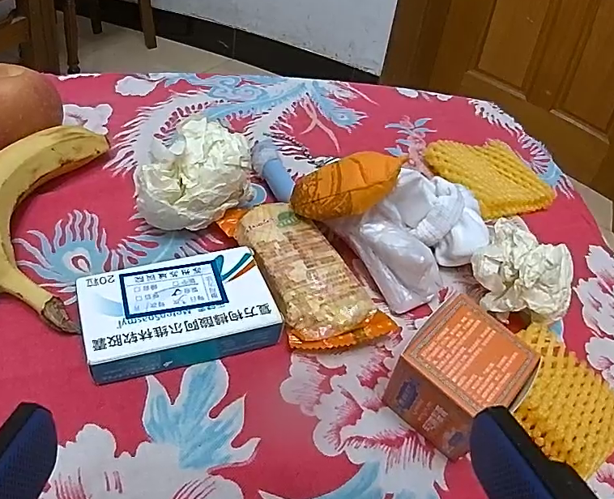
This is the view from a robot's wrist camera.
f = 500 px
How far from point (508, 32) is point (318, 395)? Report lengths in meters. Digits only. 1.573
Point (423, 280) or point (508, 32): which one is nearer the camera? point (423, 280)
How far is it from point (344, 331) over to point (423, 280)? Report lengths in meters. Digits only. 0.052
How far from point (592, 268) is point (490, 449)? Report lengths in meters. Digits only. 0.277
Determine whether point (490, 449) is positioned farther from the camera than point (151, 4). Nope
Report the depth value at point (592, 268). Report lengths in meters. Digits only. 0.320
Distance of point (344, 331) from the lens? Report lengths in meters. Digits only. 0.232
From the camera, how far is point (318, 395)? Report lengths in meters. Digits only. 0.217
